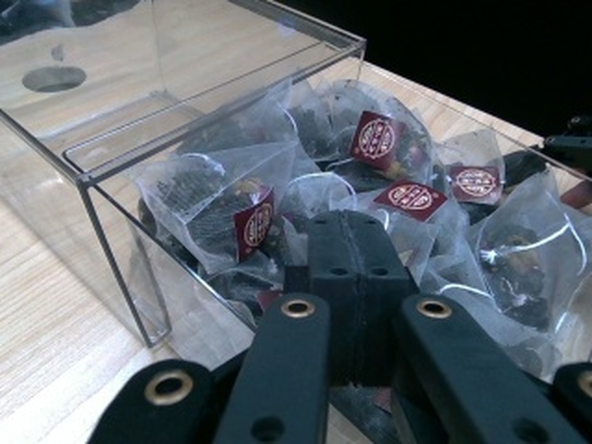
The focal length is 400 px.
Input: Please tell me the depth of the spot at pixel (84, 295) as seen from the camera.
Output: 21.6 cm
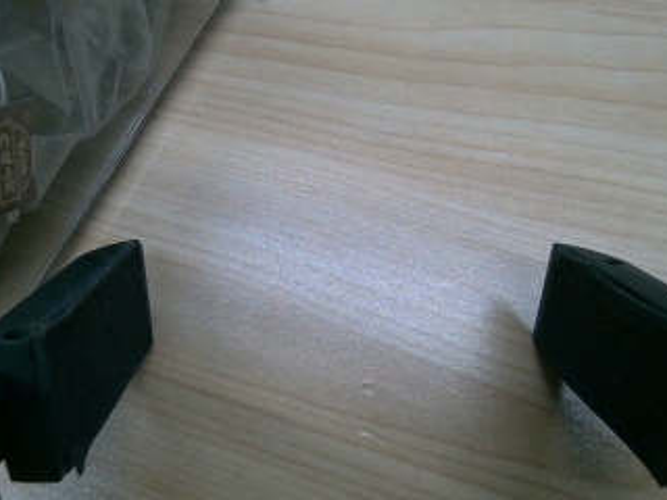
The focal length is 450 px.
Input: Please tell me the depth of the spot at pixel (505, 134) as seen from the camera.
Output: 12.7 cm
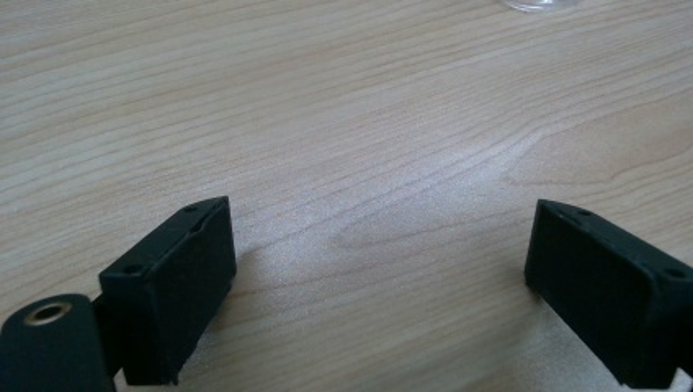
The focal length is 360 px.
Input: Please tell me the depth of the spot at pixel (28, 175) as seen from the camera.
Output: 11.5 cm
